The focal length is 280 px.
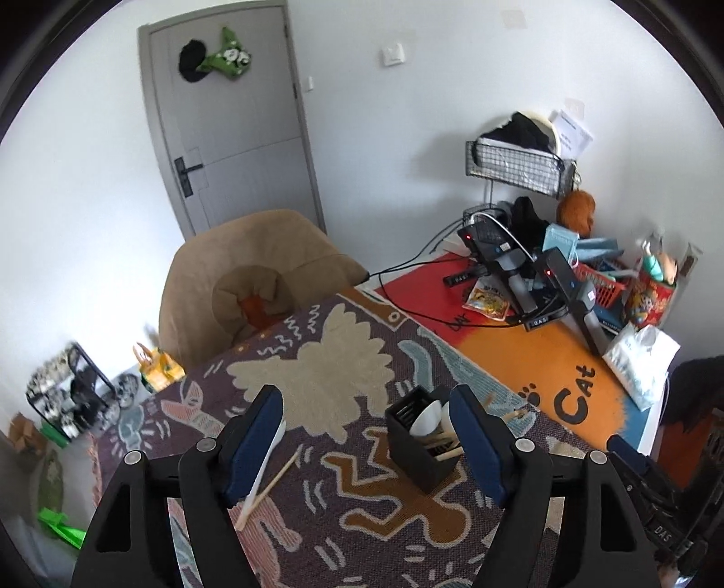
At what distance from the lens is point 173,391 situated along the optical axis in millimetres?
428

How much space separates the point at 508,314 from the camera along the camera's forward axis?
1.577 ft

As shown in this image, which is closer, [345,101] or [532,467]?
[532,467]

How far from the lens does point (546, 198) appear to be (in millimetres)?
549

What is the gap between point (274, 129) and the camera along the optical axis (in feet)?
4.198

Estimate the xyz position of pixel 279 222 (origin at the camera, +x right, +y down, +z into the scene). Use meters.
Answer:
(-0.204, -0.223, 0.627)

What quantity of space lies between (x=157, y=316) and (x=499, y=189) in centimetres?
185.2

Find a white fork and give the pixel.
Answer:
[255,486]

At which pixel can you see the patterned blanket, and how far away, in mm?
(317, 353), 468 mm

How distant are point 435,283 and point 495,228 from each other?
7.04 inches

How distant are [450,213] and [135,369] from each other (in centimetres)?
203.7

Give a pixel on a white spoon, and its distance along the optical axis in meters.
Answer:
[428, 416], 0.216 meters

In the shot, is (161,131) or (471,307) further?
(161,131)

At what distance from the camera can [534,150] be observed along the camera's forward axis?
42.6 centimetres

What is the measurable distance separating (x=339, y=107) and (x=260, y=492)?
4.714 feet

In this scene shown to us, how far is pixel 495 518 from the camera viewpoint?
0.760ft

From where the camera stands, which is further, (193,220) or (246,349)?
(193,220)

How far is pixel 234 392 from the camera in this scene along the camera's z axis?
419 mm

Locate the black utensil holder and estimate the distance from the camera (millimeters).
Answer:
[419,448], 219 millimeters

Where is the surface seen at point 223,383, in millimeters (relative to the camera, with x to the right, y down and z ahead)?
(-246, 121, 434)

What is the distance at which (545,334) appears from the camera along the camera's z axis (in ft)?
1.448
